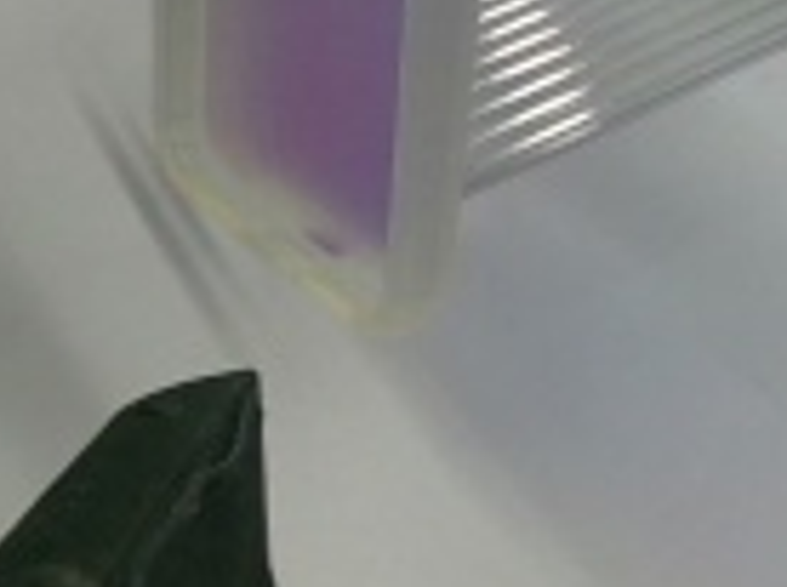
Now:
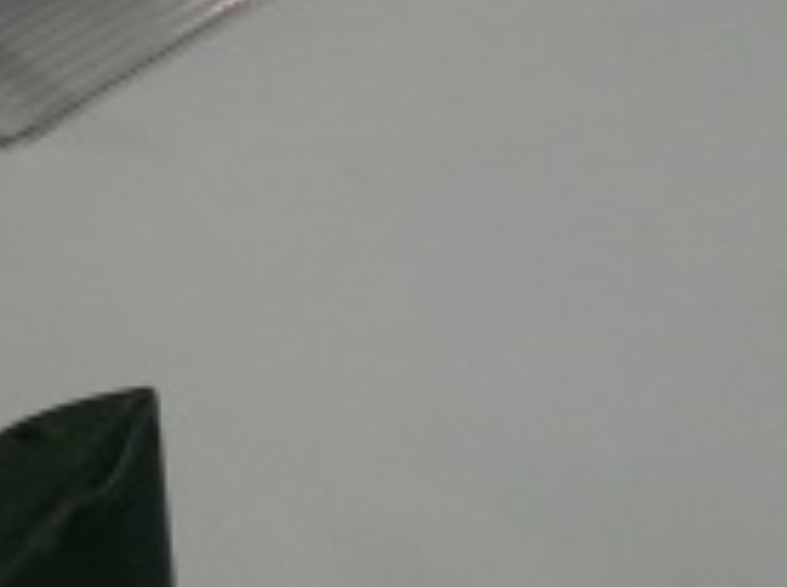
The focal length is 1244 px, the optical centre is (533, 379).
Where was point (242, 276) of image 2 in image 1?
[633, 504]
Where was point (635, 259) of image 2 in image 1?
out of view
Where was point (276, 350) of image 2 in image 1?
out of view
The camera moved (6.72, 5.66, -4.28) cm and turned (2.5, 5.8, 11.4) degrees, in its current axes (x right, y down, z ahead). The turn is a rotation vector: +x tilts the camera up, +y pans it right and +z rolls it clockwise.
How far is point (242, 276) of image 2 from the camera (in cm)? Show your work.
In image 1: (633, 504)
Lens distortion: small
Corrected for the turn = (633, 504) rotated by (-2.5, -5.8, -11.4) degrees = (536, 548)
Disparity in x = 536 - 242 = 294 px
Pixels from centre = 536 - 533 = 3 px
Depth = (focal length × move right - pixels from centre × move ahead) / disparity = (1244 × 6.72 - 3 × (-4.28)) / 294 = (8359.68 - (-12.84)) / 294 = 8372.52 / 294 = 28.5 cm
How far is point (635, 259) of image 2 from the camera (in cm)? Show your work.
In image 1: out of view, so can't triangulate
Depth by eye ≈ 26.3 cm
